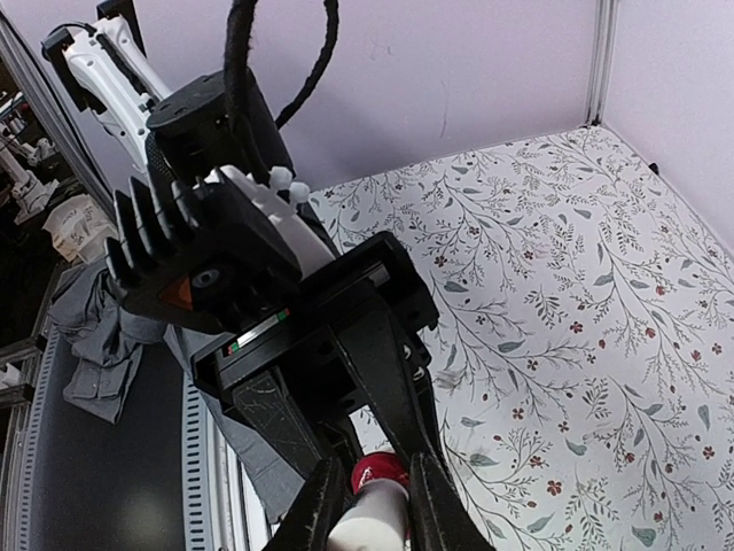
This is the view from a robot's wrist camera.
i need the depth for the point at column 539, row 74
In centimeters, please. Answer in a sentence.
The point at column 539, row 74 sits 64.9 centimeters from the camera.
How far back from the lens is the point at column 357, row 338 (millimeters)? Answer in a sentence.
From the lens, the point at column 357, row 338 is about 130 millimeters away.
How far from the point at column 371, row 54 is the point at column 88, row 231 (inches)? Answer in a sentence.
The vector from the point at column 88, row 231 to the point at column 371, row 54 has a length of 25.3 inches.
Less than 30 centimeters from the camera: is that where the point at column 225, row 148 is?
Yes.
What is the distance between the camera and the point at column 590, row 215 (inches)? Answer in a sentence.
From the lens, the point at column 590, row 215 is about 21.3 inches away.
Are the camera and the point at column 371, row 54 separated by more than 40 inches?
No.
